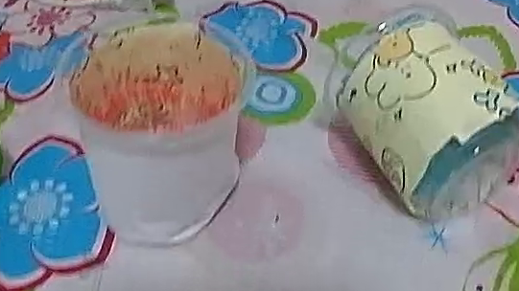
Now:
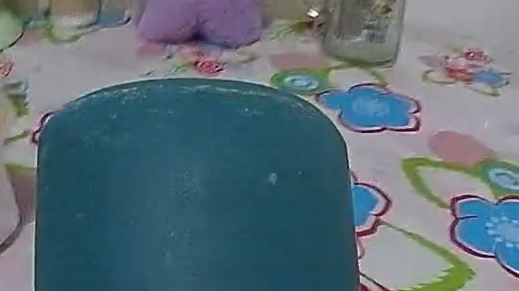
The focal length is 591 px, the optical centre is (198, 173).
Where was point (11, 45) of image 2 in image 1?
out of view
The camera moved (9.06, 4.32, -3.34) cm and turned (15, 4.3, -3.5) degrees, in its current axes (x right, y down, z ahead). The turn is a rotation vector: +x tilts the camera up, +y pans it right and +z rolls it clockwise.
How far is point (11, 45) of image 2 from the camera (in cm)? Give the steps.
Same point in image 1: out of view, so can't triangulate
Depth ≈ 57.1 cm
